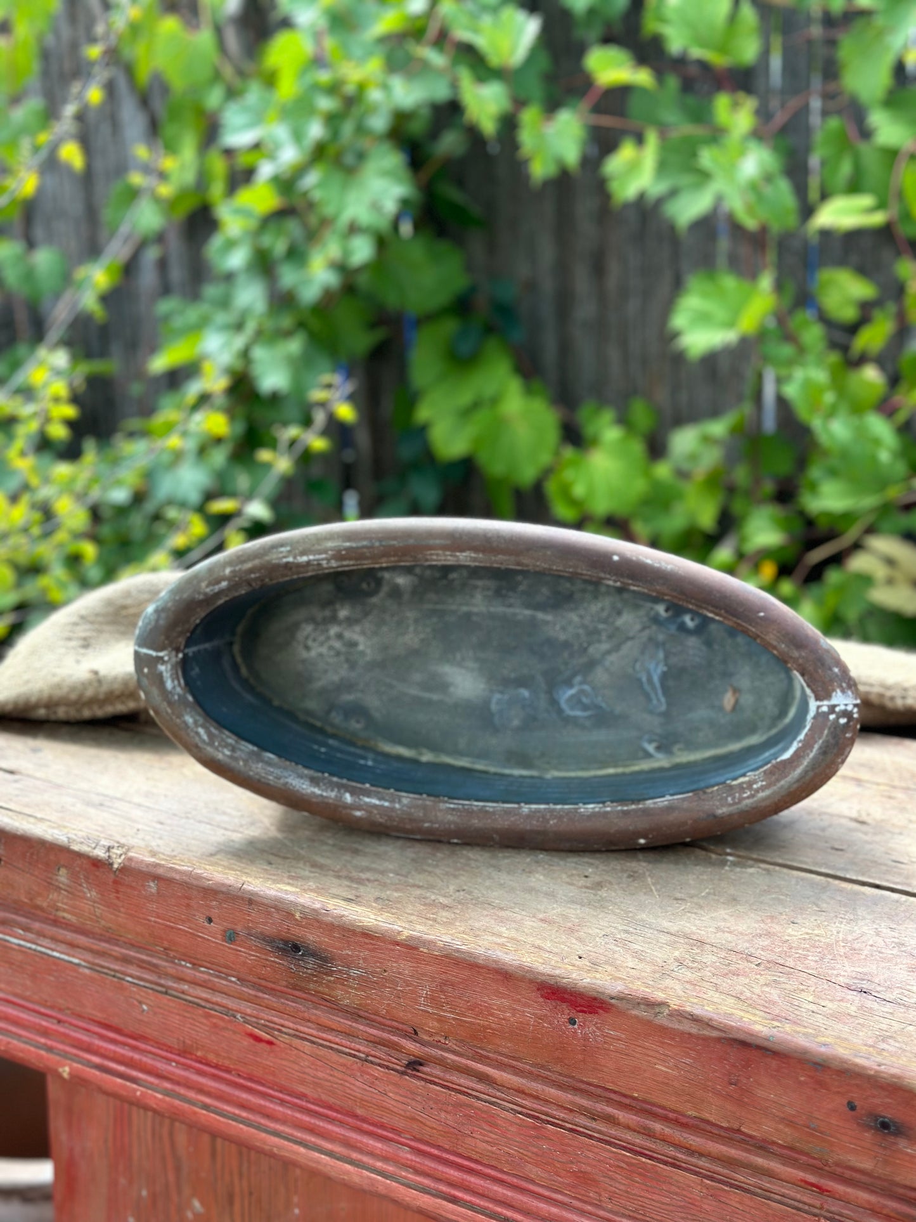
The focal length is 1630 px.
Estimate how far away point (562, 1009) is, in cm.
55.9
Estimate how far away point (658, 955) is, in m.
0.570
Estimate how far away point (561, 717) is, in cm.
66.2
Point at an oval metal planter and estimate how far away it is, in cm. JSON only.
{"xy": [497, 685], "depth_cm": 66.6}
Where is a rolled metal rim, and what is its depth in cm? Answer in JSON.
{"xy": [532, 557], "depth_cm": 58.9}
